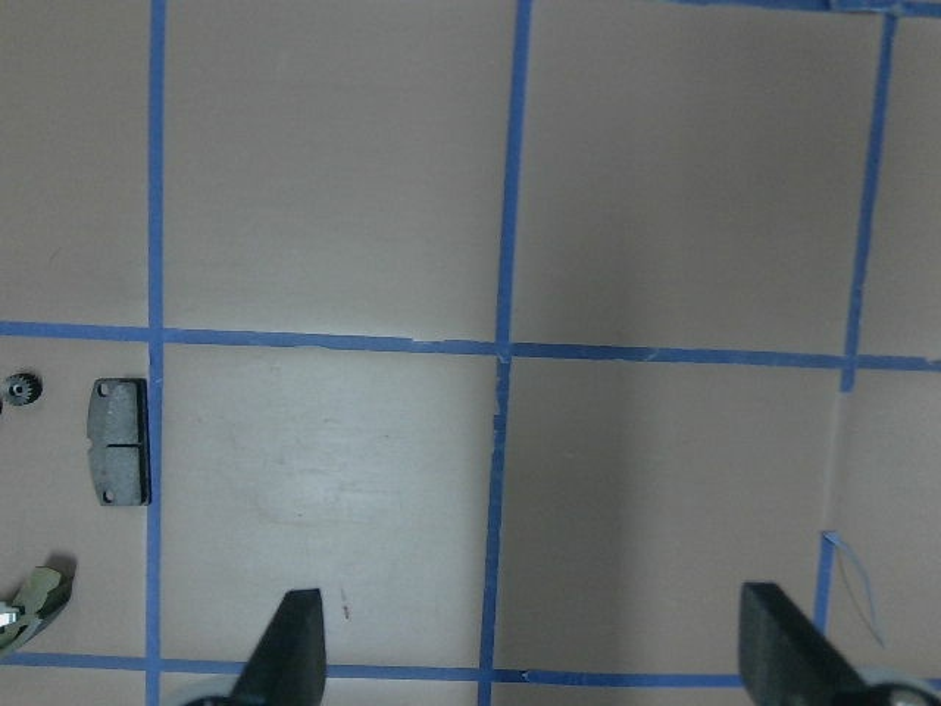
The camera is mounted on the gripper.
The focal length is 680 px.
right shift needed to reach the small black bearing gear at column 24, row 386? no
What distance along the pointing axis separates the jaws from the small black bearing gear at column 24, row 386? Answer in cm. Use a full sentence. The approach depth from the fingertips to the small black bearing gear at column 24, row 386 is about 30.4 centimeters.
